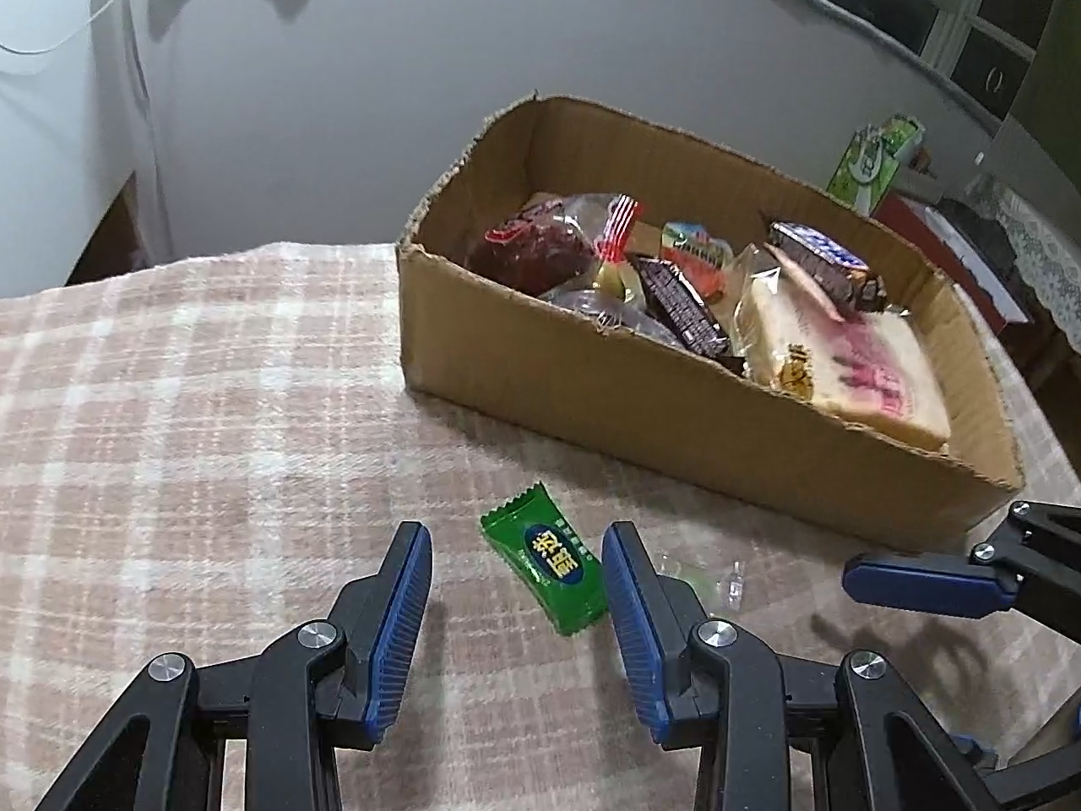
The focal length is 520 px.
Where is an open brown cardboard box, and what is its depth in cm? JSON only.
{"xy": [697, 432], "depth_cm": 15.8}
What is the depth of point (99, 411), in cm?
16.0
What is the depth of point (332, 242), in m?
0.683
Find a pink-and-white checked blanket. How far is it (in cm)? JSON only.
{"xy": [105, 389], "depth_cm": 16.6}
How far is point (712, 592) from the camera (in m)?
0.162
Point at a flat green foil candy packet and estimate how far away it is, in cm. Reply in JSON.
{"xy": [546, 569], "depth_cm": 15.3}
